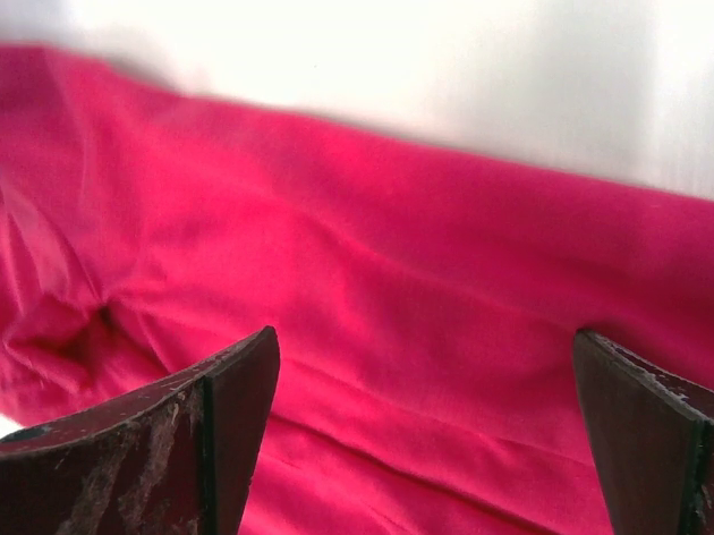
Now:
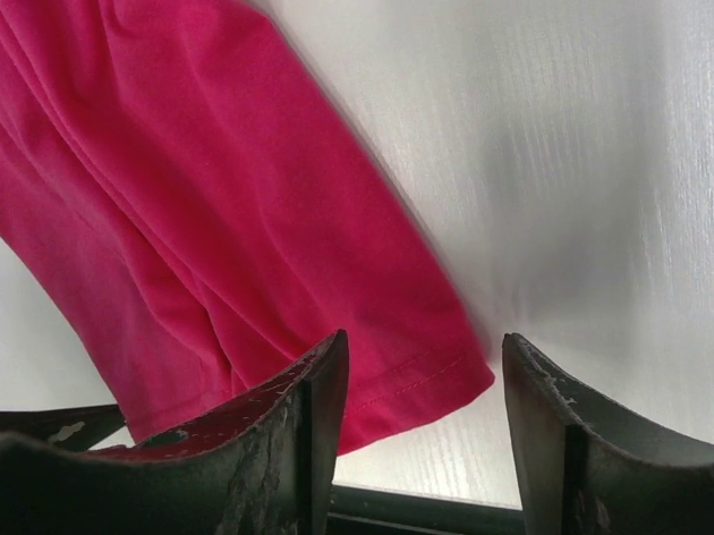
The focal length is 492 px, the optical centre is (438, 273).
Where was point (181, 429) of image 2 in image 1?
on the gripper
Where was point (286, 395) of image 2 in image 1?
on the gripper
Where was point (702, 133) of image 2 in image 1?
out of view
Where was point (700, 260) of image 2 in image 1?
out of view
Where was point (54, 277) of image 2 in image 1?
hidden
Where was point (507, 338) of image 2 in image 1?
on the gripper
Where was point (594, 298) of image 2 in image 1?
out of view
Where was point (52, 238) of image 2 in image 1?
hidden
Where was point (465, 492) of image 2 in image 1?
out of view
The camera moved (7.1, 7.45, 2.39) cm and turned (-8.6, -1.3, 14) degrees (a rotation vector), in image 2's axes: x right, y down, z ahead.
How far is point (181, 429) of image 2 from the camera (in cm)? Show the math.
In image 1: it moves with the camera, so can't triangulate
Estimated depth ≈ 7.9 cm
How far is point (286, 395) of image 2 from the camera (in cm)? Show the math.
In image 1: it moves with the camera, so can't triangulate
Estimated depth ≈ 9.2 cm
